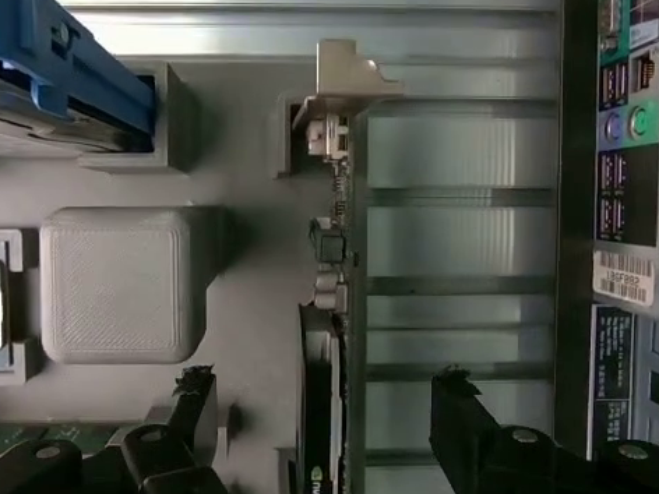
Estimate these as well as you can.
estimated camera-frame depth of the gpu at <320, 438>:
6.7 in.
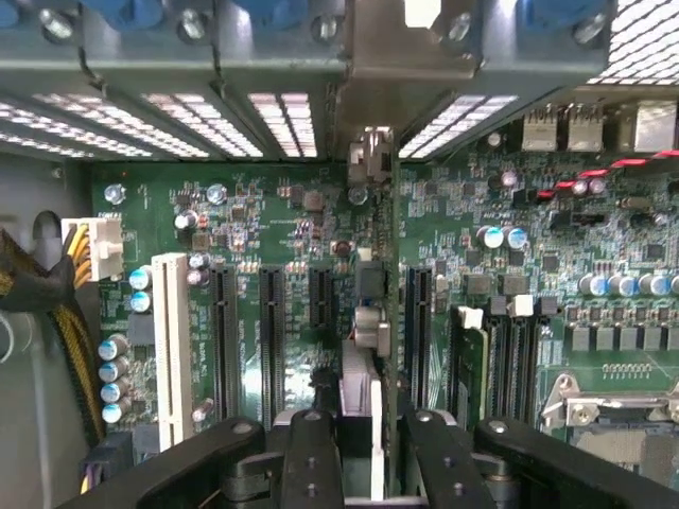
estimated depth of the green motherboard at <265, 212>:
6.8 in.
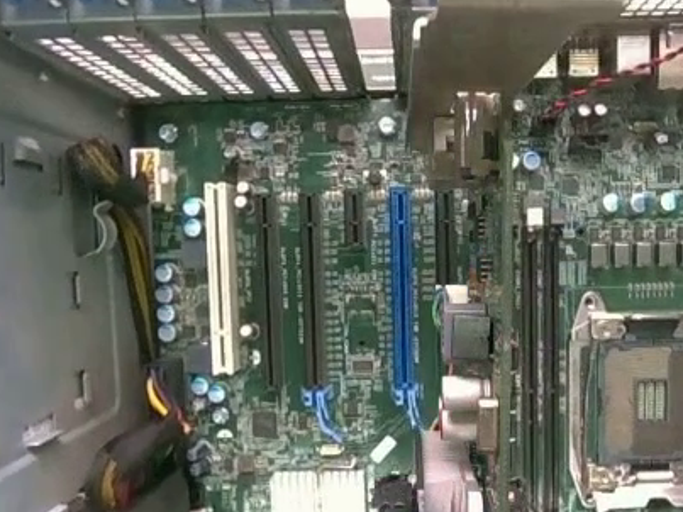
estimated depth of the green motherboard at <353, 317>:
12.2 in.
